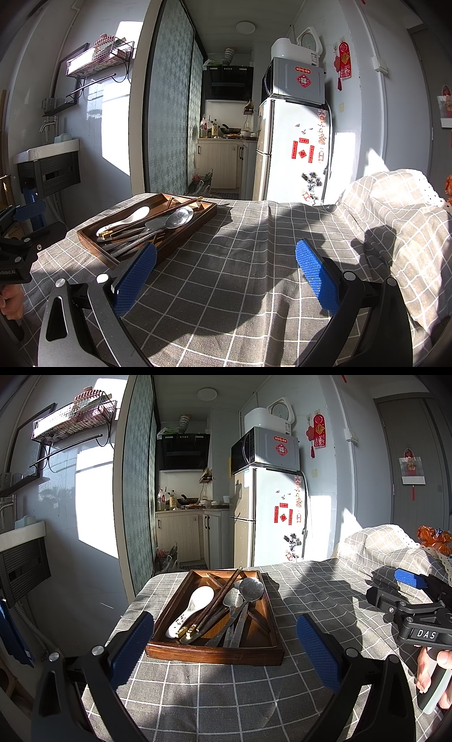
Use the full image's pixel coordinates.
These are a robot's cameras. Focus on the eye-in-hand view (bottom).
What depth would a depth sensor at the camera report for the tabletop located at column 225, row 690?
A: 15.9 centimeters B: 32.0 centimeters C: 3.9 centimeters D: 7.9 centimeters
A

How far is the tabletop located at column 225, row 690 located from the wooden tray located at column 215, row 651?
A: 5.0 centimeters B: 2.8 centimeters
A

is the wooden tray located at column 215, row 651 nearer to camera compared to the spot at column 140, row 475
A: Yes B: No
A

How far into the scene is the spot at column 207, row 618, counting from the camera?
A: 13.9 centimeters B: 26.5 centimeters
B

When you look at this picture and think about how far things are from the camera, which would you say is nearer, the spot at column 291, row 472 or the spot at column 163, row 491?
A: the spot at column 163, row 491 B: the spot at column 291, row 472
B

Depth estimate for the spot at column 143, row 600, please.
A: 17.9 centimeters B: 35.1 centimeters
B

Can you tell me whether the spot at column 107, row 595 or the spot at column 309, row 565 is closer to the camera?
A: the spot at column 309, row 565 B: the spot at column 107, row 595
A

In three-dimensional space, how far apart are the spot at column 143, row 600 and the spot at column 207, row 618?
A: 32.7 centimeters B: 9.2 centimeters C: 17.4 centimeters D: 4.9 centimeters
C

